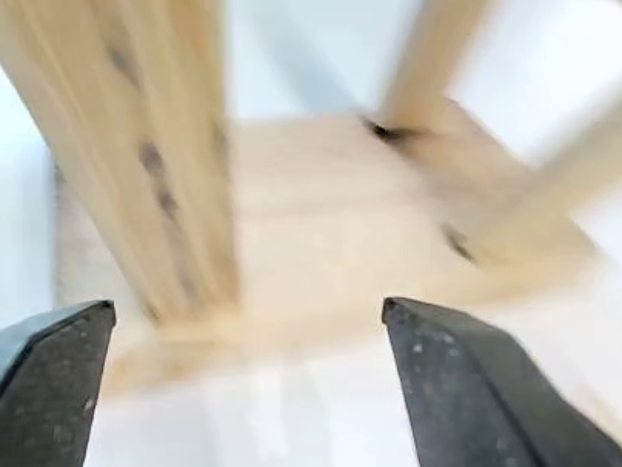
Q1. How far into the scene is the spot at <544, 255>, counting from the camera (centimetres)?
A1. About 21.9 centimetres

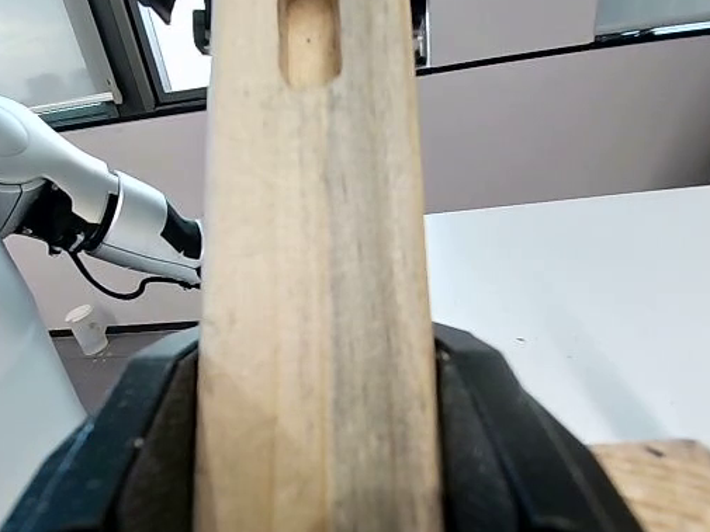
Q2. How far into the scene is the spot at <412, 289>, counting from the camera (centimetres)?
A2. About 7.4 centimetres

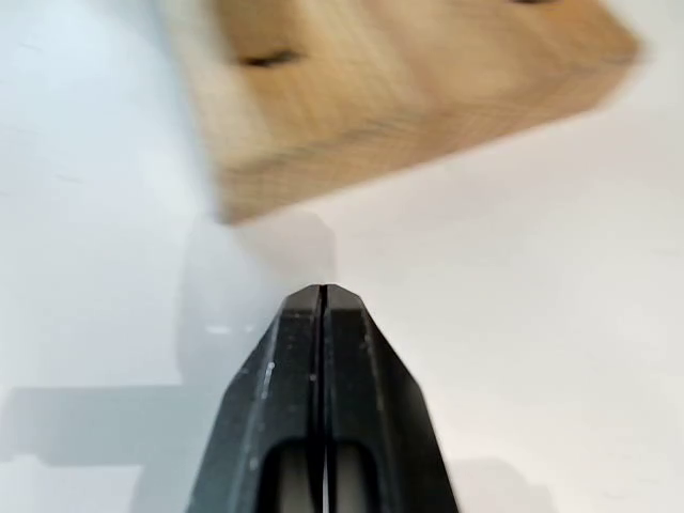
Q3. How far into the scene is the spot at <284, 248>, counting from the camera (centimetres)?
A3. About 10.5 centimetres

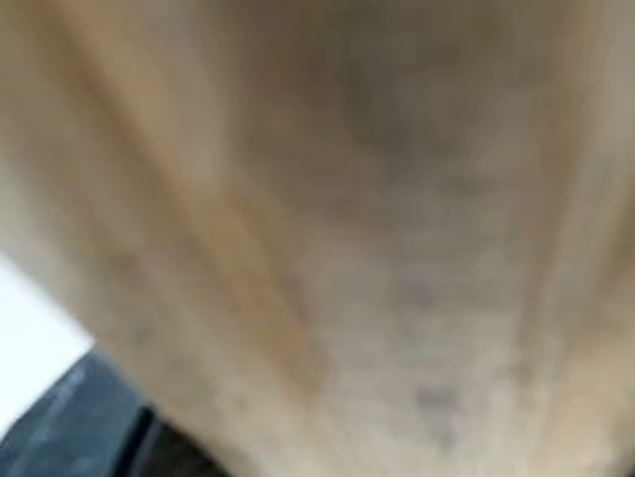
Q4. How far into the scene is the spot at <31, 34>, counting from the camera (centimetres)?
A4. About 4.5 centimetres

